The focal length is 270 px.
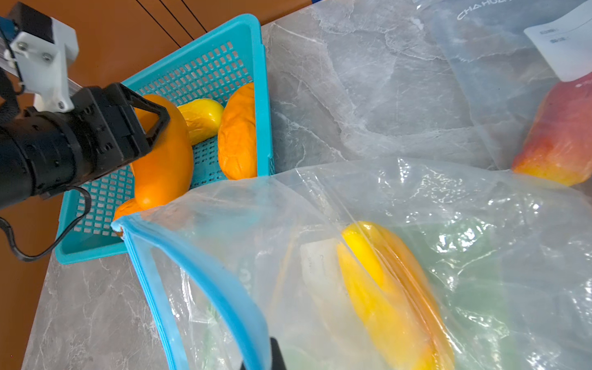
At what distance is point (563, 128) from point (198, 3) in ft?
1.69

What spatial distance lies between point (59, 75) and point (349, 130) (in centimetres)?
31.2

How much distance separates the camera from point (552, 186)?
24.4 centimetres

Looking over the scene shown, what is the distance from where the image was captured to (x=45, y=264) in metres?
0.55

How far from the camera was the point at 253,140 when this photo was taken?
0.34 metres

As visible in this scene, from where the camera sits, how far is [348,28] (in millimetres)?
423

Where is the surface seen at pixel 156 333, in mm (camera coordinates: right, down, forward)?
(-207, 205, 376)

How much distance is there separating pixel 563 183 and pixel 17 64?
453 mm

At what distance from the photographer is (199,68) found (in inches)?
15.72

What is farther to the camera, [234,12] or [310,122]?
[234,12]

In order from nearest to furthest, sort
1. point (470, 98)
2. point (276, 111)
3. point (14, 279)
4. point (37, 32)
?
point (37, 32)
point (470, 98)
point (276, 111)
point (14, 279)

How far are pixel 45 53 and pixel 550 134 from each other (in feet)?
1.42

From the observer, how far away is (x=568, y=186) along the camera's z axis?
24.5 centimetres

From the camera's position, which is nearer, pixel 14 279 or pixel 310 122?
pixel 310 122

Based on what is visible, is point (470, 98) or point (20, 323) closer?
point (470, 98)

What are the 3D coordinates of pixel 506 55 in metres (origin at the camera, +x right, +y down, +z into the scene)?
(0.224, -0.129, 0.331)

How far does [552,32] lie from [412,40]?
0.13 metres

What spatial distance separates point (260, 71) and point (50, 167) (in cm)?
21.9

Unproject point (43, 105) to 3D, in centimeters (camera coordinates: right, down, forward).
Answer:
(-22.2, -6.6, 21.9)

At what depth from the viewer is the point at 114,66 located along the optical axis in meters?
0.59

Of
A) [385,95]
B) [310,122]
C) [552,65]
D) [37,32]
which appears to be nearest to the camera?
[37,32]

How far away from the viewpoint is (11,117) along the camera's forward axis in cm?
17.0

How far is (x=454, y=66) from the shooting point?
348 mm
